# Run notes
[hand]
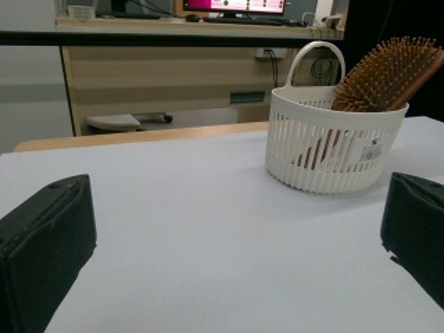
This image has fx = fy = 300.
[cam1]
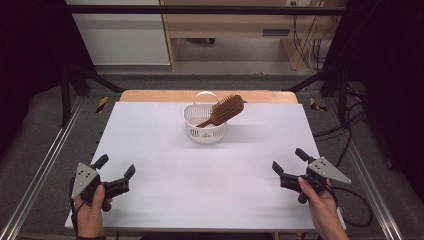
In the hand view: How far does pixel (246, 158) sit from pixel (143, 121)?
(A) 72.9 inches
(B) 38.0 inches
(A) 72.9 inches
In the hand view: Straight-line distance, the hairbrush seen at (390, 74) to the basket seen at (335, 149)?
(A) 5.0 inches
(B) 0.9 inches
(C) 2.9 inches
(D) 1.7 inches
(A) 5.0 inches
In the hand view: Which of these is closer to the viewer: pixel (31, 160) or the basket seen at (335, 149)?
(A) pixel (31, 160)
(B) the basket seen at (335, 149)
(B) the basket seen at (335, 149)
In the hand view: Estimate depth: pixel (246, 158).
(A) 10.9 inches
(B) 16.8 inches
(B) 16.8 inches
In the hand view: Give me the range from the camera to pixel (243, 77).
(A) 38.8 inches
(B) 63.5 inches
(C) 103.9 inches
(B) 63.5 inches
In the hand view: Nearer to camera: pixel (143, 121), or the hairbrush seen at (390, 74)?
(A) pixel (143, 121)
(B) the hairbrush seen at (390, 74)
(B) the hairbrush seen at (390, 74)
